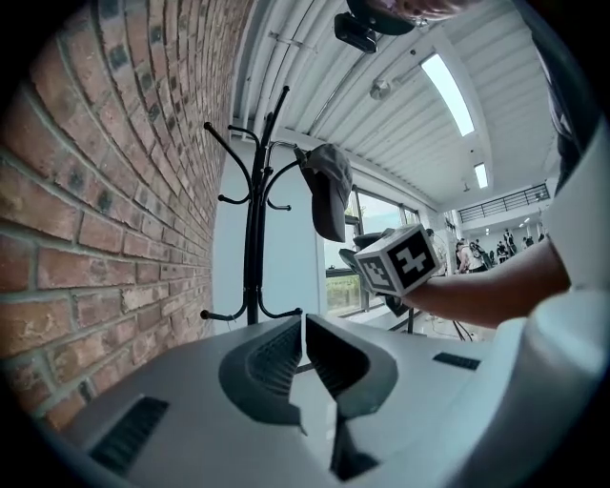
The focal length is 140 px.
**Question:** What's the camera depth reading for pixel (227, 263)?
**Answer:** around 1.23 m

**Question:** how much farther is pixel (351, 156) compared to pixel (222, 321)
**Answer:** around 1.00 m

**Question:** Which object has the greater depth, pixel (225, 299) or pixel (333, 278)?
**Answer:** pixel (333, 278)

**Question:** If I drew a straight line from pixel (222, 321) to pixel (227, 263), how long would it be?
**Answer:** around 0.54 m

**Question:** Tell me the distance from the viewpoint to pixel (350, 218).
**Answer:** around 2.40 m

